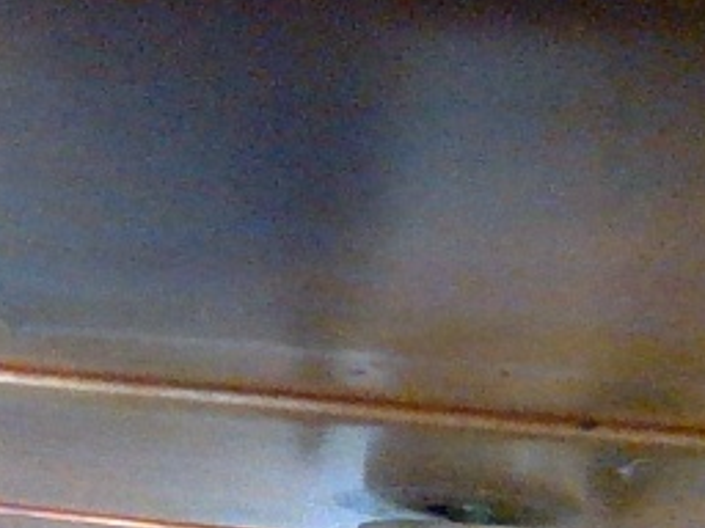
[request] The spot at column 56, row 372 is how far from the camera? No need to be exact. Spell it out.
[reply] Eight centimetres
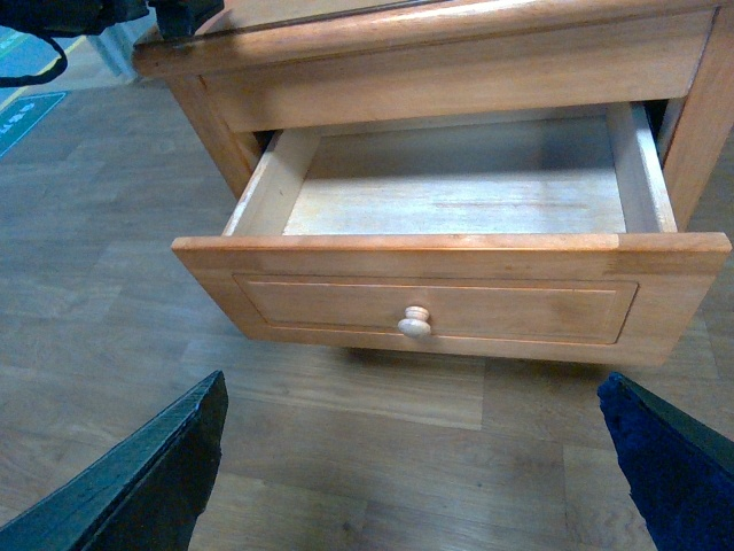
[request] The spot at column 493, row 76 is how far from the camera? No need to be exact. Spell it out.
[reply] Thirty-five centimetres
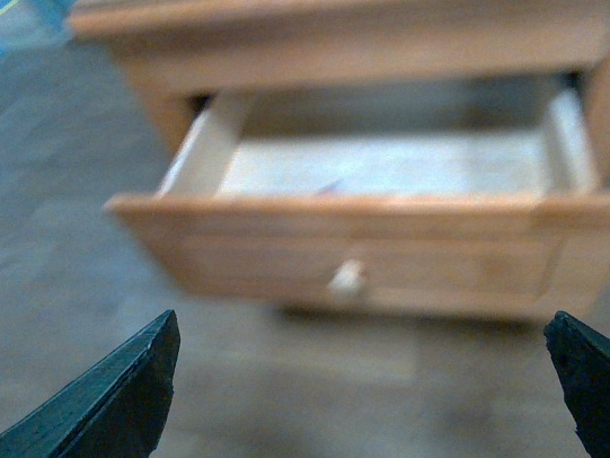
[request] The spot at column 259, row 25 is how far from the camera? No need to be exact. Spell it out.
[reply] Thirty-seven centimetres
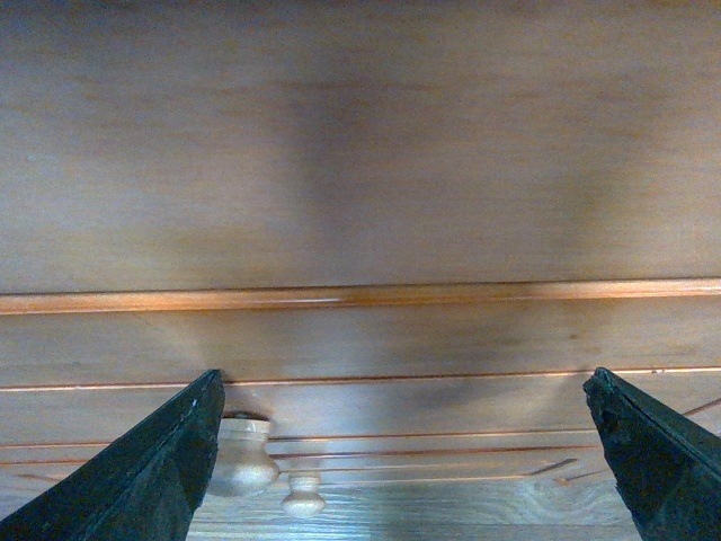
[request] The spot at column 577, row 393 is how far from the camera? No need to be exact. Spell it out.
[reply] Eleven centimetres
